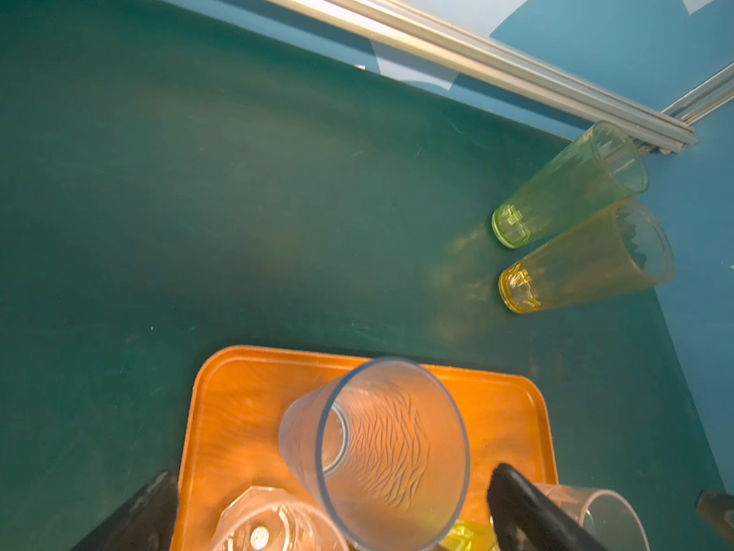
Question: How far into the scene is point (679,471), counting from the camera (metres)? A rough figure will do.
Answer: 0.46

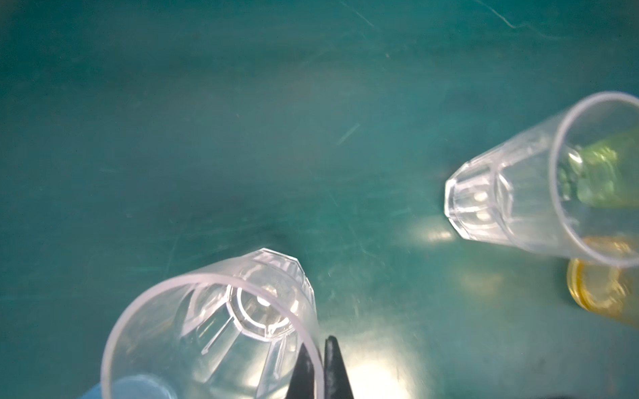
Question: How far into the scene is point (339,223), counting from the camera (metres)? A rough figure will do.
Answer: 0.18

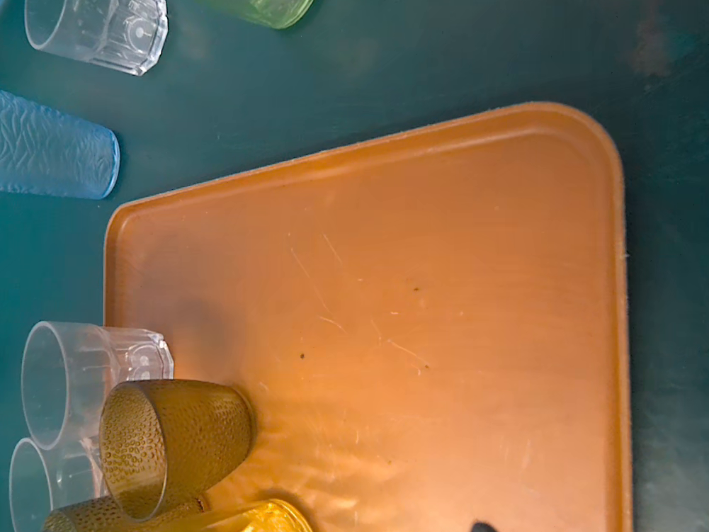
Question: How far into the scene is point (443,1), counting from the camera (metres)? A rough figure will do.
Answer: 0.26

